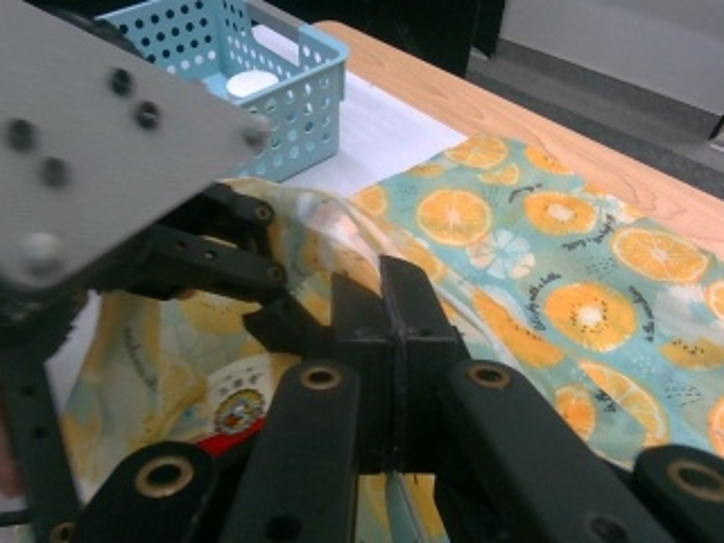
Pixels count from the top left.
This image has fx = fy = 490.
depth reading for the surface at (170, 87) = 9 cm.
the surface at (64, 376) depth = 27 cm.
farther one between the surface at (541, 48) and the surface at (216, 331) = The surface at (541, 48).
distance to the surface at (716, 32) minus distance to the surface at (471, 514) = 123 cm.
camera-to-surface at (600, 295) distance = 29 cm.
est. distance the surface at (471, 514) to the surface at (541, 48) = 185 cm.
